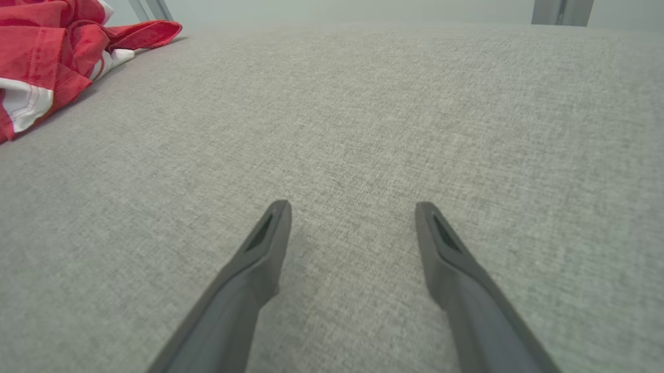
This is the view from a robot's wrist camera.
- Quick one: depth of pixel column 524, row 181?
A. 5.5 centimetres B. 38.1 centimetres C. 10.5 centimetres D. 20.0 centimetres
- C.
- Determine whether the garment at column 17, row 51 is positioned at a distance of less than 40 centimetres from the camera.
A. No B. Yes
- B.
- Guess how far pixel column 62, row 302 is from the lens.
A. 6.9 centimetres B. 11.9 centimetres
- B.
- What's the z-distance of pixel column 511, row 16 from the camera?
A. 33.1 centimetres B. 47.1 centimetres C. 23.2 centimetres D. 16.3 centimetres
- B.
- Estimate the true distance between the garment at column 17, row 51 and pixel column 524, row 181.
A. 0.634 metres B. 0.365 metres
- B.
